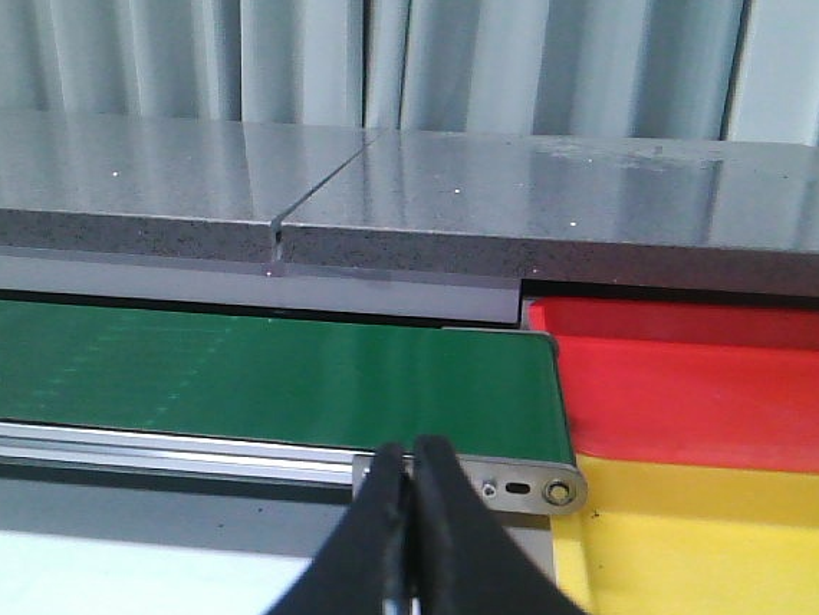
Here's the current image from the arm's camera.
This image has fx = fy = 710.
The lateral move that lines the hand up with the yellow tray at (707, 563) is 15.4 cm to the right.
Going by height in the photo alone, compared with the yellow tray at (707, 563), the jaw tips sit higher.
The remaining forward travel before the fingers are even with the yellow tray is 20.6 cm.
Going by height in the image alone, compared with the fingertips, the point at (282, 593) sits lower.
